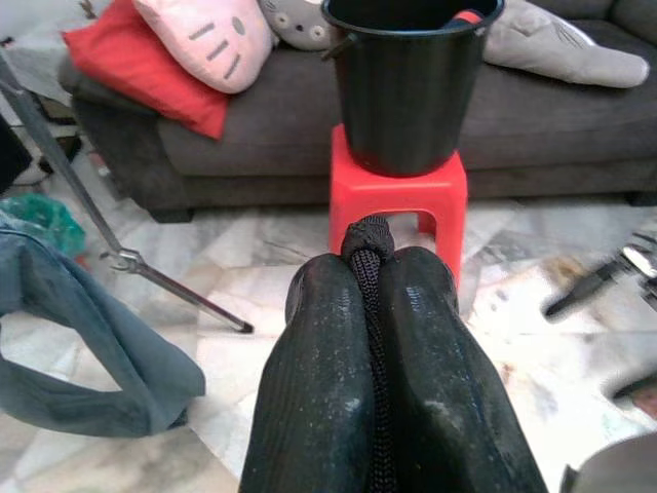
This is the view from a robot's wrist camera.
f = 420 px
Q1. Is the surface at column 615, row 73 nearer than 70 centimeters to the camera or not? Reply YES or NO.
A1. NO

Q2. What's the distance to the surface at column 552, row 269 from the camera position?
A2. 112.6 centimeters

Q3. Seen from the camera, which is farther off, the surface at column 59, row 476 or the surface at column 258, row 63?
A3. the surface at column 258, row 63

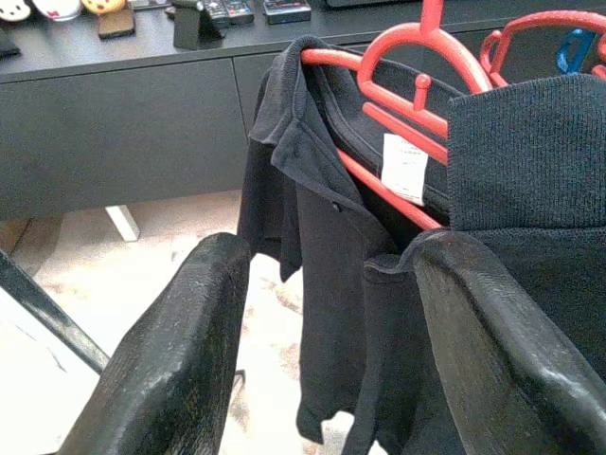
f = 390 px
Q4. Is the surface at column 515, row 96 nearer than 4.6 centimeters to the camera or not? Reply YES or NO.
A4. NO

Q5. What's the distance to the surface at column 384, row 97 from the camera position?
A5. 18.6 centimeters

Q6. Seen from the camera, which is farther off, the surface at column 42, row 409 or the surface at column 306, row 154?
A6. the surface at column 42, row 409

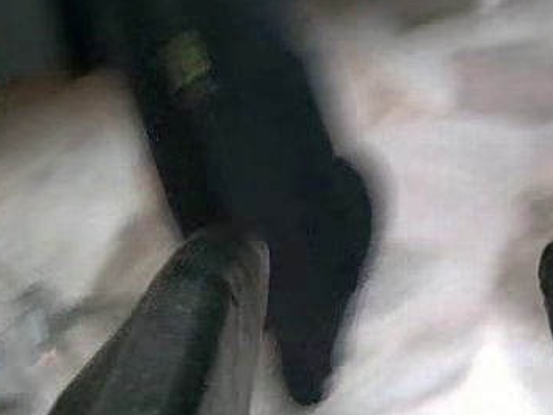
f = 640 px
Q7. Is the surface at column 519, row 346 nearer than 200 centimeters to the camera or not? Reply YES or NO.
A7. YES

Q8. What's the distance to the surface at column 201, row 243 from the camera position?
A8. 8.3 centimeters

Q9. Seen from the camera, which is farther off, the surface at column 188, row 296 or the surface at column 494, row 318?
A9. the surface at column 494, row 318

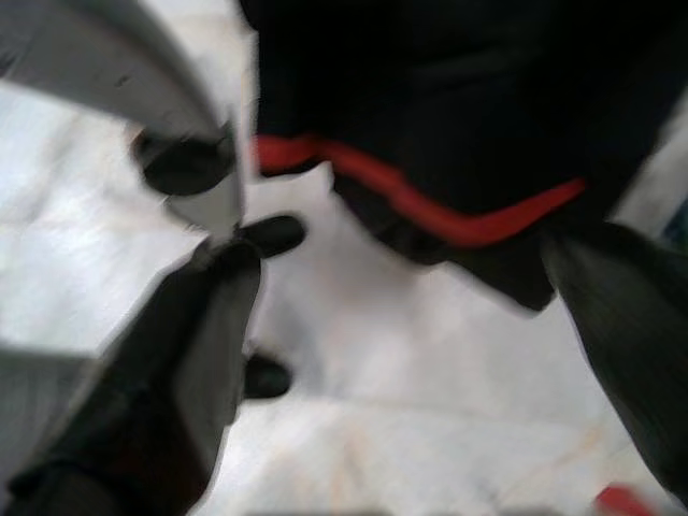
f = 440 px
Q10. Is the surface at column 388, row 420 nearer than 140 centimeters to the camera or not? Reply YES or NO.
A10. YES

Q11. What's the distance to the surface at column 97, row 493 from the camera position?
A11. 5.7 centimeters

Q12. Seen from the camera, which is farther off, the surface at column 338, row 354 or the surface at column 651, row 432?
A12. the surface at column 338, row 354

